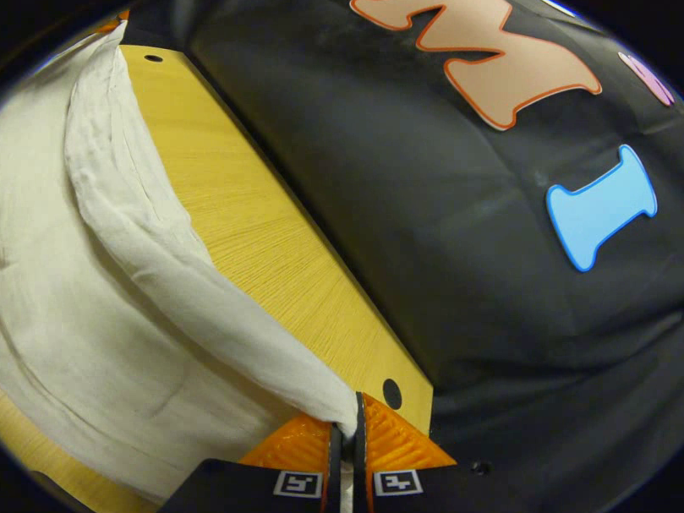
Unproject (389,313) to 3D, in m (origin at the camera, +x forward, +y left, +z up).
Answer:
(0.492, -0.089, -0.122)

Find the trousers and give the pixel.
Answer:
(83,308)

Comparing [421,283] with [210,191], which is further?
[421,283]

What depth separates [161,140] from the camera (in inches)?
10.30

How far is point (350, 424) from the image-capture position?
95 mm

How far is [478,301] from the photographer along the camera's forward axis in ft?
1.31

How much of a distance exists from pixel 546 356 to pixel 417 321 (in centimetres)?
29.3

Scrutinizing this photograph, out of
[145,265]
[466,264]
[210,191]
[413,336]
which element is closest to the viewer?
[145,265]

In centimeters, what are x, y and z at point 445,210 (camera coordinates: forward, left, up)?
(38.3, -15.4, 8.1)

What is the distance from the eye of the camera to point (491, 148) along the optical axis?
33.4cm

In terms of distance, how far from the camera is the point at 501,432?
460mm

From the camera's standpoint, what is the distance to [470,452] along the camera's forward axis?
44.7 cm

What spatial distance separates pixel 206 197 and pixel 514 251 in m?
0.44

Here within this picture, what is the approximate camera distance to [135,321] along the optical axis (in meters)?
0.12

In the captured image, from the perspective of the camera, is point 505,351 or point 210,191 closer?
point 210,191

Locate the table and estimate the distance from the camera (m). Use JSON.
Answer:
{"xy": [260, 232], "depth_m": 0.344}

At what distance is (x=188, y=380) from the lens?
12.3cm

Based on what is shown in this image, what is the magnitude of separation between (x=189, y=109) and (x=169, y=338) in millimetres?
443

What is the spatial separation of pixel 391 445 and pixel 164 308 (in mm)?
147
